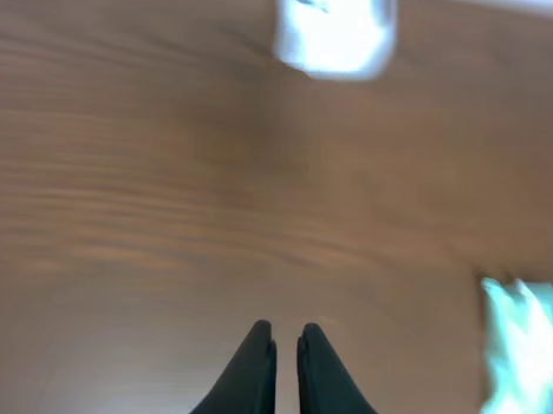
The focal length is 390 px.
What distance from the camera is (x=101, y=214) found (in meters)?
0.33

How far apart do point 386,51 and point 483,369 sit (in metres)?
0.35

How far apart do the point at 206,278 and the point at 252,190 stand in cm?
9.2

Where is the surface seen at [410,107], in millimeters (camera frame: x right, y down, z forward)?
(149, -110, 423)

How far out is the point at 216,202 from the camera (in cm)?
35.6

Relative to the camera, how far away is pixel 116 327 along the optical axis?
12.44 inches

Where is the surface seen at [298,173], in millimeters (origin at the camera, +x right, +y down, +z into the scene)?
(22, -33, 378)

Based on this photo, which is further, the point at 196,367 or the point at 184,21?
the point at 184,21

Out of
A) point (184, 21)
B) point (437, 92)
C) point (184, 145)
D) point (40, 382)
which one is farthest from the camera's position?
point (437, 92)

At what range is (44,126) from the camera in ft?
1.11

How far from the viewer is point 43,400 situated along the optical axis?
0.29m

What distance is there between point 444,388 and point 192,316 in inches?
9.80

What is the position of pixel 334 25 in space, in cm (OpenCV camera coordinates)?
(5.6, -17.3, 36.3)

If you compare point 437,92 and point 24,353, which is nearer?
point 24,353

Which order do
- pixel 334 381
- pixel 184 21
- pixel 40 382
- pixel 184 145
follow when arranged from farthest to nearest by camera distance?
pixel 184 21, pixel 184 145, pixel 40 382, pixel 334 381

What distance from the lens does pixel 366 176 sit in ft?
1.29

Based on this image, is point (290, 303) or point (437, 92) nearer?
point (290, 303)

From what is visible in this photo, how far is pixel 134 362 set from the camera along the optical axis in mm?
313

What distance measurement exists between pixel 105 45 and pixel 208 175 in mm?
159

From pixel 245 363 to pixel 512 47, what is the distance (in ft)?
1.82

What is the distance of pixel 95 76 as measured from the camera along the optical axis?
35.9 cm

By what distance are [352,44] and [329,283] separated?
25.1 centimetres

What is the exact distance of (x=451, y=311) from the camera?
0.38m
